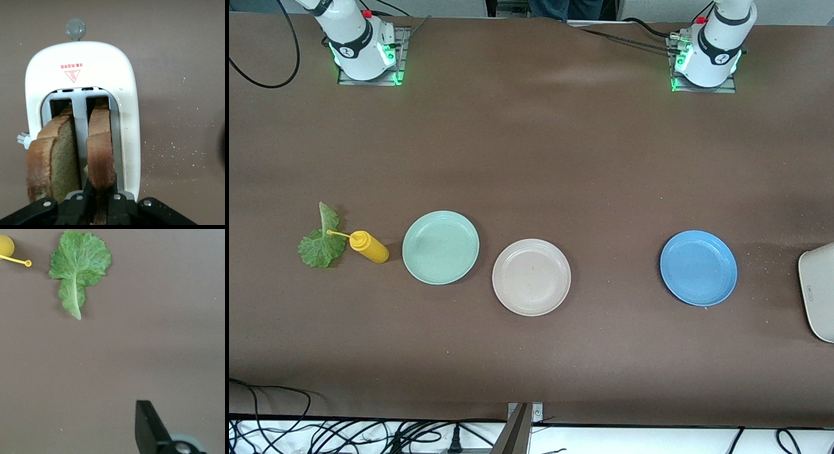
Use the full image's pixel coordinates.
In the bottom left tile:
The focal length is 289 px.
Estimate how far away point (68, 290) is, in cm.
57.4
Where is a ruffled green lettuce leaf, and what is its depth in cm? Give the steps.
Location: (78, 268)
Edge pixels: (59, 298), (94, 235)
Span in pixels = √((94 − 59)² + (298 − 235)²) = 72 px
Actual span ≈ 14.2 cm
Distance = focal length × actual span ÷ span in pixels = 289 × 14.2 ÷ 72 = 57.0 cm
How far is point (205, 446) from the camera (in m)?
0.67
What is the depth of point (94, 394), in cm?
64.3
